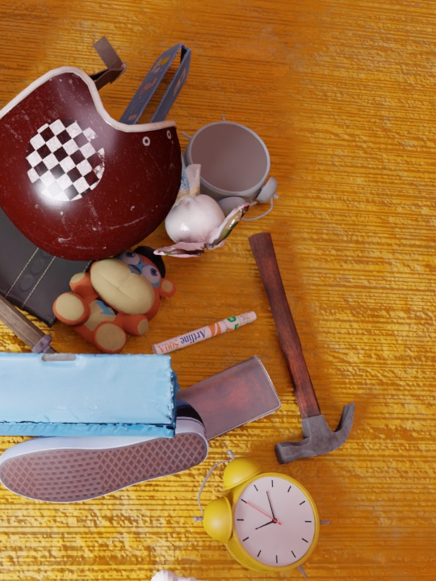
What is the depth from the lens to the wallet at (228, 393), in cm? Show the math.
Edges: (177, 400), (260, 360)
Real span across the line of sight ≈ 11.3 cm
Span in pixels = √((260 − 177)² + (400 − 360)²) = 92 px
Focal length ≈ 740 px
Distance from the camera = focal length × real span ÷ span in pixels = 740 × 11.3 ÷ 92 = 90.9 cm
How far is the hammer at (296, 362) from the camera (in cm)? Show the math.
Edges: (268, 232), (296, 460)
Real span across the line of sight ≈ 29.8 cm
Span in pixels = √((296 − 268)² + (460 − 232)²) = 230 px
Distance from the camera = focal length × real span ÷ span in pixels = 740 × 29.8 ÷ 230 = 95.9 cm
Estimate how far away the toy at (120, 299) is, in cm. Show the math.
Edges: (151, 248), (84, 338)
Real span across the line of sight ≈ 13.9 cm
Span in pixels = √((151 − 84)² + (338 − 248)²) = 112 px
Distance from the camera = focal length × real span ÷ span in pixels = 740 × 13.9 ÷ 112 = 91.8 cm
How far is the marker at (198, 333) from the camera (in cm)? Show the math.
Edges: (153, 351), (256, 314)
Real span across the line of sight ≈ 14.2 cm
Span in pixels = √((256 − 153)² + (351 − 314)²) = 109 px
Distance from the camera = focal length × real span ÷ span in pixels = 740 × 14.2 ÷ 109 = 96.4 cm
